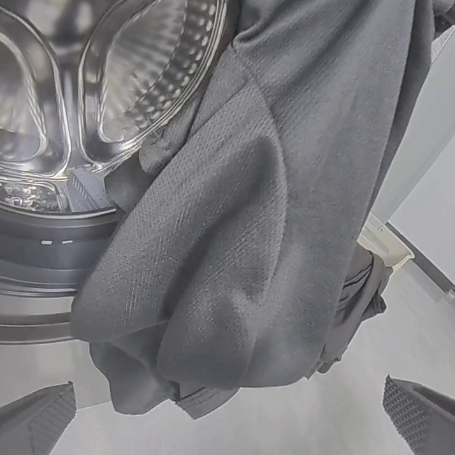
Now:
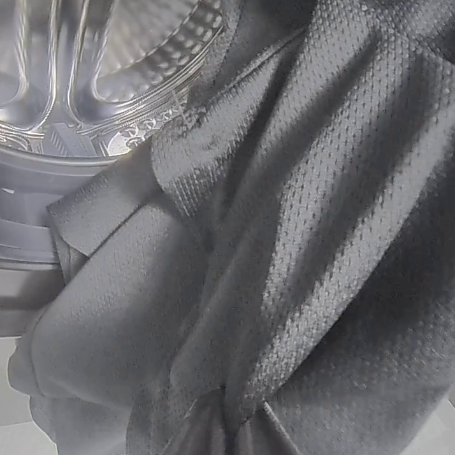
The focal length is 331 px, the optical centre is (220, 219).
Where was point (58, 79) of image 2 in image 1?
[71, 131]
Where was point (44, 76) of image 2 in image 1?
[60, 134]
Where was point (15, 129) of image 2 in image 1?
[42, 176]
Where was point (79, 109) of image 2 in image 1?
[92, 152]
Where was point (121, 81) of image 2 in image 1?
[123, 123]
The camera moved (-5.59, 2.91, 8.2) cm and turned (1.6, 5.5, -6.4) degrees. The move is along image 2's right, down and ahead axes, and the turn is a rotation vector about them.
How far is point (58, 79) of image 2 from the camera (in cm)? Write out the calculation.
Match in image 1: (71, 131)
Lens distortion: too large to triangulate
Depth ≈ 38.9 cm
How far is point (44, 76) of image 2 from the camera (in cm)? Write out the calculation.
Match in image 1: (60, 134)
Lens distortion: too large to triangulate
Depth ≈ 37.4 cm
